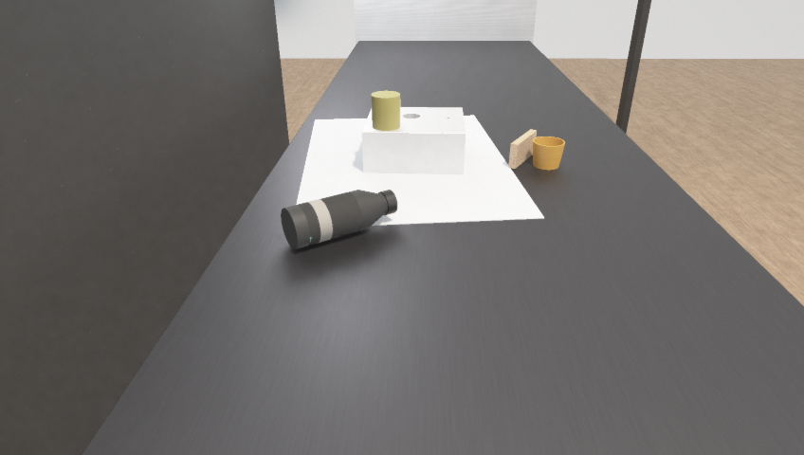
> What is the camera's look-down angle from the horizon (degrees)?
28 degrees
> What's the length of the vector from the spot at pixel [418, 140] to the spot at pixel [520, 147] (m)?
0.162 m
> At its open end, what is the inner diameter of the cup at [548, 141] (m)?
0.045 m
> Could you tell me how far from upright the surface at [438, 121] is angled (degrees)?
90 degrees
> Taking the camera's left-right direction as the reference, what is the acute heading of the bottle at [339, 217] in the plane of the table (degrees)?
32 degrees
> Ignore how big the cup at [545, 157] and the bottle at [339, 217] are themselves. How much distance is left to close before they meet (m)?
0.275 m
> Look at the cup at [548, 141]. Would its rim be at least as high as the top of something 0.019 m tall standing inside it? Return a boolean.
true
